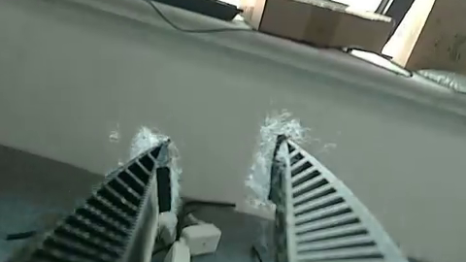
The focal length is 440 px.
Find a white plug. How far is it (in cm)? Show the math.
Position in the image: (201, 238)
Edge pixels: (199, 224), (204, 253)
Span in the image = √((204 − 199)² + (253 − 224)²) = 29 px
True span ≈ 3.6 cm
Depth = focal length × true span / span in the image = 440 × 3.6 / 29 = 54.6 cm
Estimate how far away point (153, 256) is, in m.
0.49
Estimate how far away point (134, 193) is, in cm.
10.8
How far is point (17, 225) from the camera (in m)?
0.47
